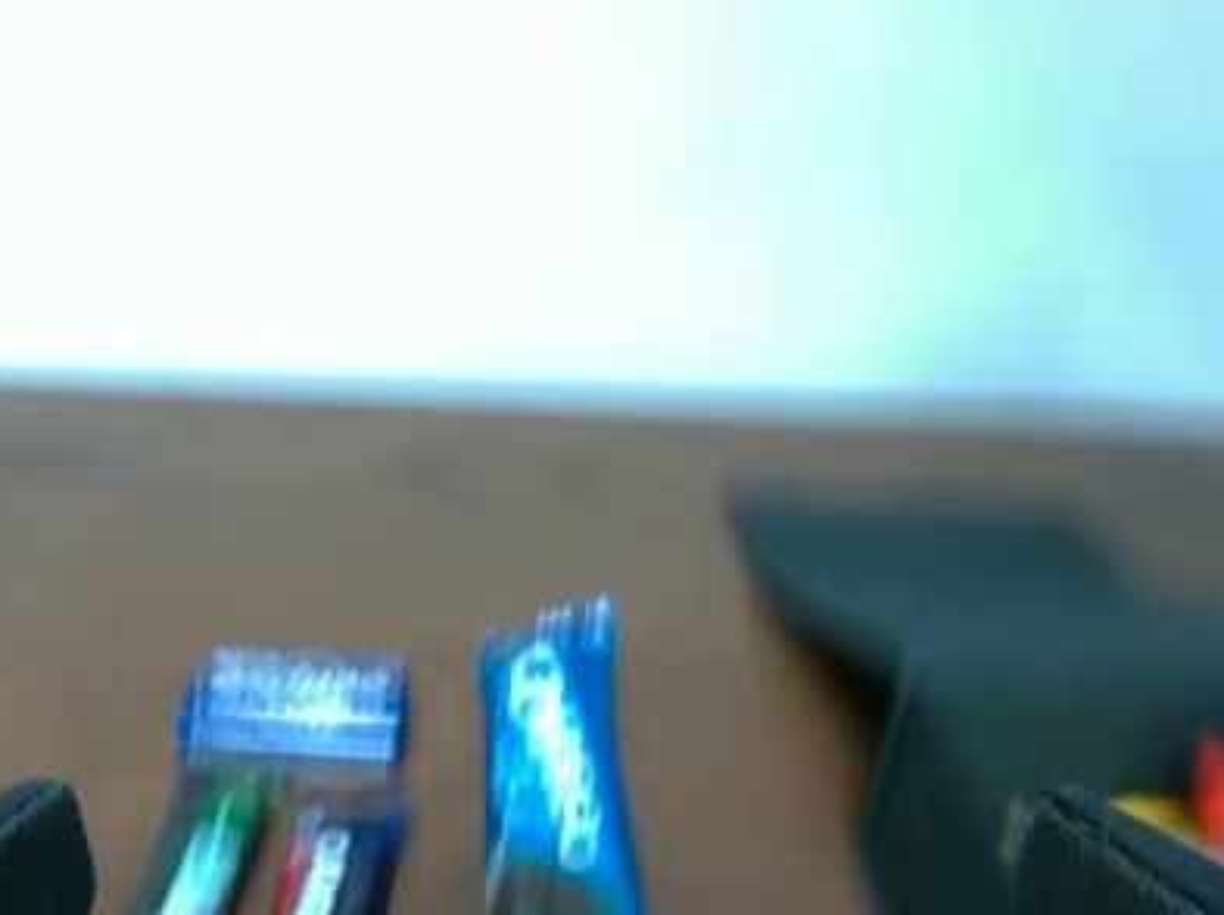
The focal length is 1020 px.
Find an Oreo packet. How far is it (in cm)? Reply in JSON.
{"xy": [568, 913], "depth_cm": 26.4}
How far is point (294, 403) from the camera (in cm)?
60.4
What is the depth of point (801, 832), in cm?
34.8
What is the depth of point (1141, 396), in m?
0.688
